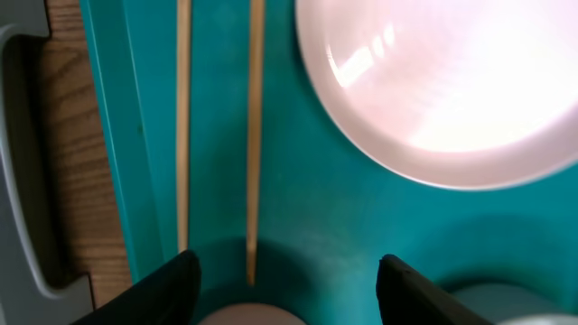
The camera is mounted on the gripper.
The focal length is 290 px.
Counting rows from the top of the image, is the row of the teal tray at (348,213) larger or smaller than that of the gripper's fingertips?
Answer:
smaller
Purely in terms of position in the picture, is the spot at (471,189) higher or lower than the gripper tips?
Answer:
higher
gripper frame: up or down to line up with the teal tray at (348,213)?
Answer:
down
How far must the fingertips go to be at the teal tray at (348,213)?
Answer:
~0.096 meters
